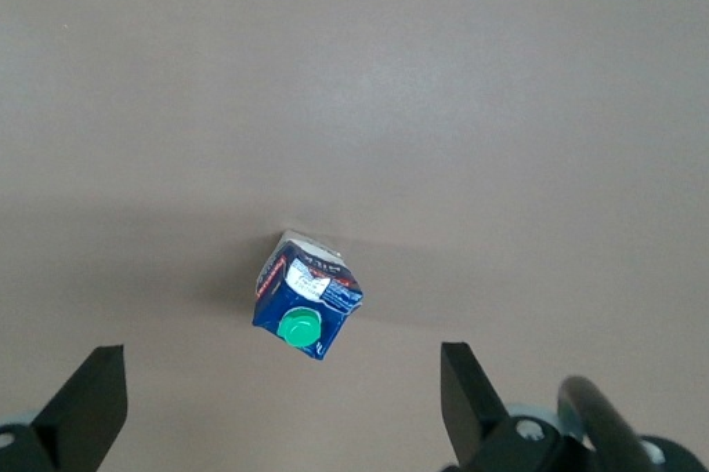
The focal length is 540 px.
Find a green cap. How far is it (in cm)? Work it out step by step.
Position in the image: (301, 322)
Opposite edges: (279, 327), (319, 327)
Apparent size = 319 − 279 = 40 px
Physical size ≈ 3.2 cm
Depth = focal length × physical size ÷ apparent size = 540 × 3.2 ÷ 40 = 43.2 cm
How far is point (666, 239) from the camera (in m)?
0.625
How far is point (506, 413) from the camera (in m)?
0.117
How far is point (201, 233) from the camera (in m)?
0.620
